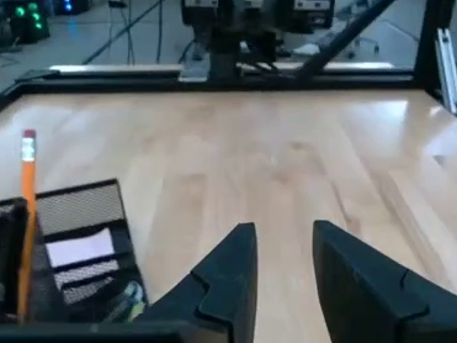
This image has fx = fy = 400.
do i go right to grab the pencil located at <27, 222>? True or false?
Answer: false
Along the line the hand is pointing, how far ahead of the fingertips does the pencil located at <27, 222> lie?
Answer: 10.4 centimetres
